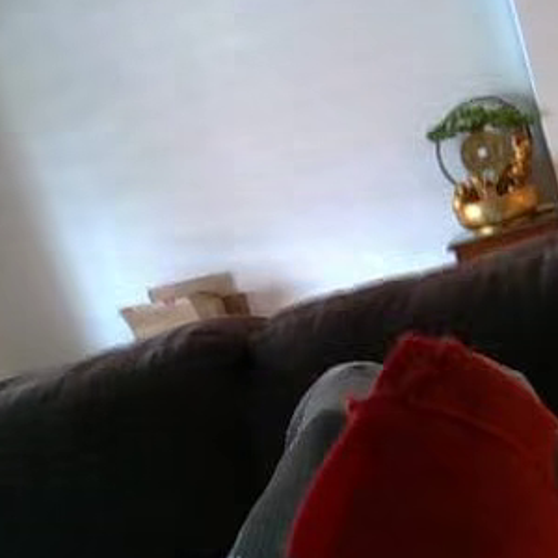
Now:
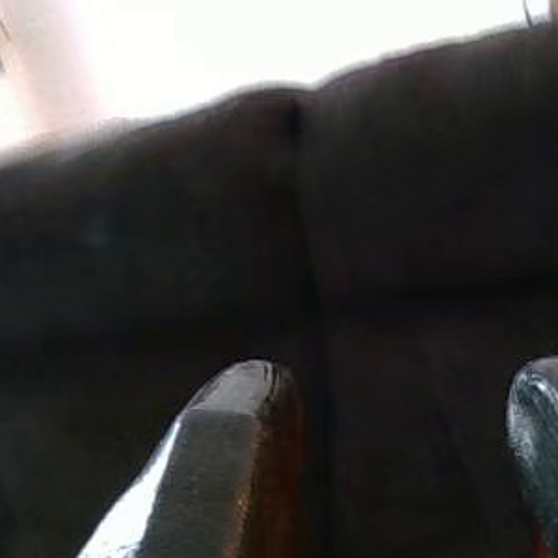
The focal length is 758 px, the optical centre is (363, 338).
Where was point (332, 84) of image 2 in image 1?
[280, 326]
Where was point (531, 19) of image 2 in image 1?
[473, 265]
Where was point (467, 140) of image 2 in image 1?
hidden
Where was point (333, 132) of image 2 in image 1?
[287, 378]
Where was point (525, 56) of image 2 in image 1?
[470, 304]
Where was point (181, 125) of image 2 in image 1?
[129, 367]
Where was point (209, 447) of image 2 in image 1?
on the gripper
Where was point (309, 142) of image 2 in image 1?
[263, 386]
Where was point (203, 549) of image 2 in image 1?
on the gripper
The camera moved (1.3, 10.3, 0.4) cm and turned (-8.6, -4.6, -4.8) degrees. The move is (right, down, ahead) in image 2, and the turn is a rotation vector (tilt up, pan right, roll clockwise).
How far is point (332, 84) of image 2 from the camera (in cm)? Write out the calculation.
Same point in image 1: (280, 326)
Lens distortion: small
With the camera's turn undone = (280, 326) rotated by (8.6, 4.6, 4.8) degrees = (347, 207)
Disparity in y = 207 − 84 = 123 px
Pixels from centre = 207 − 338 = -131 px
Depth = (focal length × move down − pixels from centre × move ahead) / disparity = (758 × 10.3 − (-131) × 0.4) / 123 = (7807.4 − (-52.4)) / 123 = 7859.8 / 123 = 63.9 cm
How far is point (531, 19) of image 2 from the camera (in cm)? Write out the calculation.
Same point in image 1: (473, 265)
Lens distortion: small
With the camera's turn undone = (473, 265) rotated by (8.6, 4.6, 4.8) degrees = (551, 158)
Disparity in y = 158 − 19 = 139 px
Pixels from centre = 158 − 338 = -180 px
Depth = (focal length × move down − pixels from centre × move ahead) / disparity = (758 × 10.3 − (-180) × 0.4) / 139 = (7807.4 − (-72)) / 139 = 7879.4 / 139 = 56.7 cm
